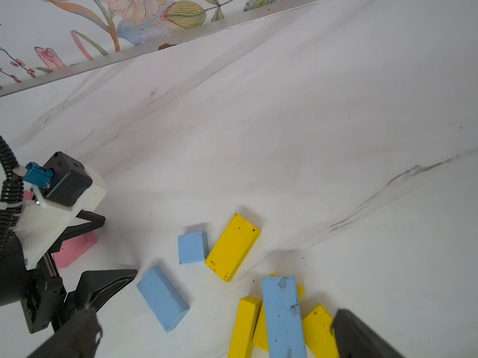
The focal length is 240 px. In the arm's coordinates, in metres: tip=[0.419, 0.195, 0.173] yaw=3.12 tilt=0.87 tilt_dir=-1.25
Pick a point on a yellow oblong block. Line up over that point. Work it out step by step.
Yellow oblong block: at (248, 309)
Where the gripper would land: (268, 302)
Gap right in the image ~ -0.018 m
Gap up in the image ~ -0.005 m
Image right, in the arm's axes = (cos(yaw), sin(yaw)) = (cos(3.12), sin(3.12)) = (-1.000, 0.022)
Image up, in the arm's axes = (-sin(yaw), cos(yaw)) = (-0.022, -1.000)
Move = gap right * image right + gap up * image up = -0.018 * (-1.000, 0.022) + (-0.005) * (-0.022, -1.000) = (0.018, 0.005) m
Target = tip + move = (0.419, 0.195) + (0.018, 0.005) = (0.437, 0.200) m
Distance to move = sqrt(0.018**2 + 0.005**2) = 0.019 m
Lined up before the move (within 0.02 m)? 0.019 < 0.02, so yes
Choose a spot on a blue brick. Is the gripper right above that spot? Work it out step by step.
Blue brick: at (166, 303)
Where the gripper would land: (268, 302)
Gap right in the image ~ -0.111 m
Gap up in the image ~ -0.005 m
Image right, in the arm's axes = (cos(yaw), sin(yaw)) = (cos(3.12), sin(3.12)) = (-1.000, 0.022)
Image up, in the arm's axes = (-sin(yaw), cos(yaw)) = (-0.022, -1.000)
Move = gap right * image right + gap up * image up = -0.111 * (-1.000, 0.022) + (-0.005) * (-0.022, -1.000) = (0.111, 0.003) m
Target = tip + move = (0.419, 0.195) + (0.111, 0.003) = (0.530, 0.198) m
Distance to move = sqrt(0.111**2 + 0.003**2) = 0.111 m
Lined up (within 0.02 m)? 0.111 >= 0.02, so no
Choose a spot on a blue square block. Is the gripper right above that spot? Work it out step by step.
Blue square block: at (193, 246)
Where the gripper would land: (268, 302)
Gap right in the image ~ -0.081 m
Gap up in the image ~ 0.049 m
Image right, in the arm's axes = (cos(yaw), sin(yaw)) = (cos(3.12), sin(3.12)) = (-1.000, 0.022)
Image up, in the arm's axes = (-sin(yaw), cos(yaw)) = (-0.022, -1.000)
Move = gap right * image right + gap up * image up = -0.081 * (-1.000, 0.022) + 0.049 * (-0.022, -1.000) = (0.080, -0.051) m
Target = tip + move = (0.419, 0.195) + (0.080, -0.051) = (0.499, 0.144) m
Distance to move = sqrt(0.080**2 + (-0.051)**2) = 0.095 m
Lined up (within 0.02 m)? 0.095 >= 0.02, so no
